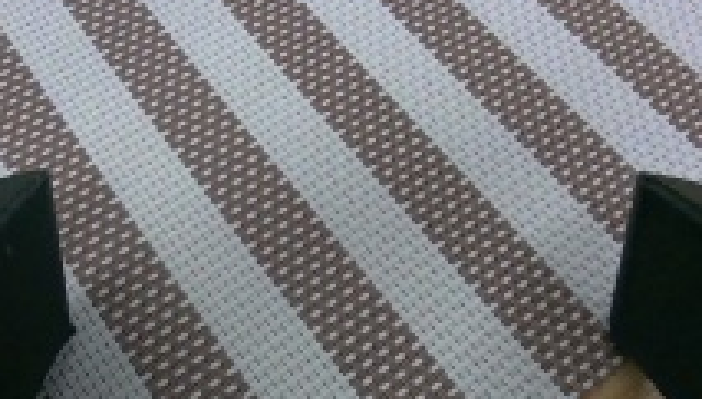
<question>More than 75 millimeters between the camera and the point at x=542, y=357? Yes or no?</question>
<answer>Yes</answer>
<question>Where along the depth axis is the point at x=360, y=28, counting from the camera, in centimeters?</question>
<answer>Around 12.5 centimeters</answer>
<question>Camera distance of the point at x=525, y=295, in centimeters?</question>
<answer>Around 10.4 centimeters</answer>
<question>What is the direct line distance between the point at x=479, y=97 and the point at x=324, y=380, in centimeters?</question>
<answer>Around 5.4 centimeters</answer>
